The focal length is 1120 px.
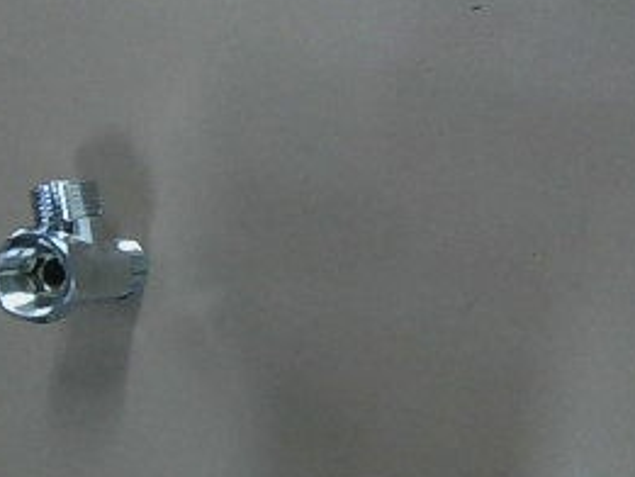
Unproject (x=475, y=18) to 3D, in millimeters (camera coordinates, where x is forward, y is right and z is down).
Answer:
(344, 49, -68)

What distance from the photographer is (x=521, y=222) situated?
1.121 ft

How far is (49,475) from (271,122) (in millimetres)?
138

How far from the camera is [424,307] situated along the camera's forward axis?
1.150 feet

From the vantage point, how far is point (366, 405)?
356mm

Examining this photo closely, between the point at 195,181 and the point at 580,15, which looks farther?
the point at 195,181

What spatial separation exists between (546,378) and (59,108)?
0.181 m

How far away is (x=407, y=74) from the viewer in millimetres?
350

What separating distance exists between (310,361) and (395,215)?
0.054 meters

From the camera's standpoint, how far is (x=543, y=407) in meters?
0.342

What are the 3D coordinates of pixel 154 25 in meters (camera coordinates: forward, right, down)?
(0.371, -0.052, -0.069)

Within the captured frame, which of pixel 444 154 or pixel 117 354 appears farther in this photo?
pixel 117 354

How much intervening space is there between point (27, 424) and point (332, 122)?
14.3 centimetres

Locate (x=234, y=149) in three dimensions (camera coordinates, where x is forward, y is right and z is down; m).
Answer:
(0.365, -0.026, -0.029)

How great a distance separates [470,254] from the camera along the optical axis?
1.136 feet

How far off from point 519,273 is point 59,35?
0.170m

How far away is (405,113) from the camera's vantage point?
35.0 centimetres

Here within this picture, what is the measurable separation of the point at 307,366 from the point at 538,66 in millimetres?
119

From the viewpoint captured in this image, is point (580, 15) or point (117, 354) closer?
point (580, 15)

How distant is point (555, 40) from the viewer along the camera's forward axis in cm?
33.7

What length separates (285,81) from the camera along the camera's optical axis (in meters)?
0.360
